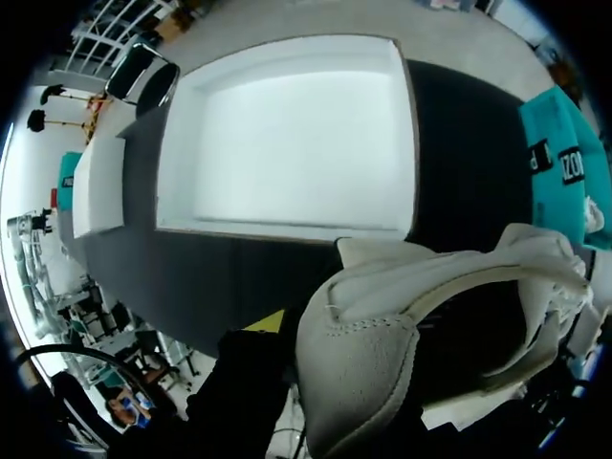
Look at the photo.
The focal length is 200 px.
1. distance from camera to point (155, 161)?
~38.3 centimetres
2. Between point (349, 194) and point (208, 302), which is nearer the lens?
point (349, 194)
3. Find the distance between point (273, 163) and the camera.
~31.5 centimetres
4. Work out how far point (273, 163) is from point (190, 158).
~18.6 centimetres
5. What's the range from the camera to point (227, 202)?
~34.4 centimetres
6. At what distance from the camera does point (190, 158) appear?
~34.0 centimetres
7. How far off is point (349, 194) from point (208, 302)?
~36.2 centimetres
